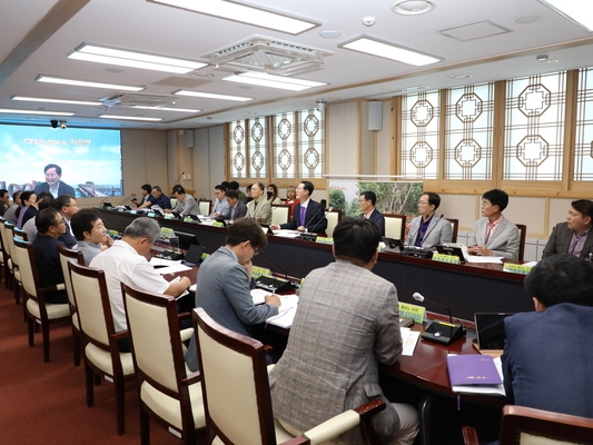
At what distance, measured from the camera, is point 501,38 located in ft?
13.4

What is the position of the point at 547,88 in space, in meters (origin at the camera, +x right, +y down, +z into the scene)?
(3.18, -1.69, 5.64)

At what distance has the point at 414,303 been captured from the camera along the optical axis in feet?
10.6

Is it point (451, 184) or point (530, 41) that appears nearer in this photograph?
point (530, 41)

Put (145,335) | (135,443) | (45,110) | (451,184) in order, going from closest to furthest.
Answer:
(145,335) → (135,443) → (451,184) → (45,110)

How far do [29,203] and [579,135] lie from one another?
724 cm

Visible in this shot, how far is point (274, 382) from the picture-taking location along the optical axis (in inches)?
66.9

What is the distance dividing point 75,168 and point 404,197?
340 inches

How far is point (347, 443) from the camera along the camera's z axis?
158 cm

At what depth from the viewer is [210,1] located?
3.20m

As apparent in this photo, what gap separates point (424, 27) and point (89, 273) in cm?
324

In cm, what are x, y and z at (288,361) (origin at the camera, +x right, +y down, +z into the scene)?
(-3, 51, 166)

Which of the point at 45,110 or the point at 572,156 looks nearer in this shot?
the point at 572,156

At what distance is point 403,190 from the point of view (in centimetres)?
674

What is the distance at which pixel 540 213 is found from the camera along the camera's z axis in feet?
19.2

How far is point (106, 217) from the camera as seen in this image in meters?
8.13

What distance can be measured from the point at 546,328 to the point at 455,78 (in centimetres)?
522

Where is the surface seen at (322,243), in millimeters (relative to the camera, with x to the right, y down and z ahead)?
(224, 179, 3915)

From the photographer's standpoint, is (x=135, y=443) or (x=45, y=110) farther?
(x=45, y=110)

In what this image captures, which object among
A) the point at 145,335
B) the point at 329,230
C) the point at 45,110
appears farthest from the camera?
the point at 45,110

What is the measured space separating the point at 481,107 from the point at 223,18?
4216mm

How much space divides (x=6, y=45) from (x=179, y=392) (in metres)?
4.13

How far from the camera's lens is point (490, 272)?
9.18 feet
